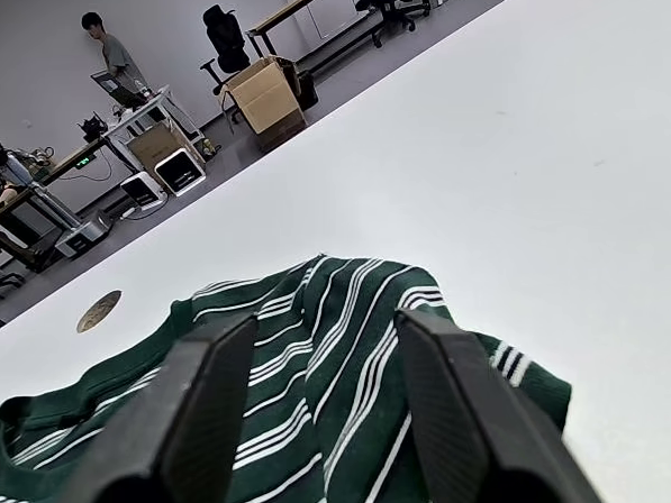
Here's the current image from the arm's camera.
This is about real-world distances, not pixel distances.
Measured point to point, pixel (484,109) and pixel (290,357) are 24.2 cm apart.
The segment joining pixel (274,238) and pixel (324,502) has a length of 21.8 cm.
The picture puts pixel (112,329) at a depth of 33.3 cm.
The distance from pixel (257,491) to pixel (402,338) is 8.6 cm.
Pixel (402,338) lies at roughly 9.8 cm from the camera.
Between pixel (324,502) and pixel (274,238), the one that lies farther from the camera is pixel (274,238).
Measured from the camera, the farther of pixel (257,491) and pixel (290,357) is pixel (290,357).
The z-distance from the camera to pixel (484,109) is 27.8 cm.
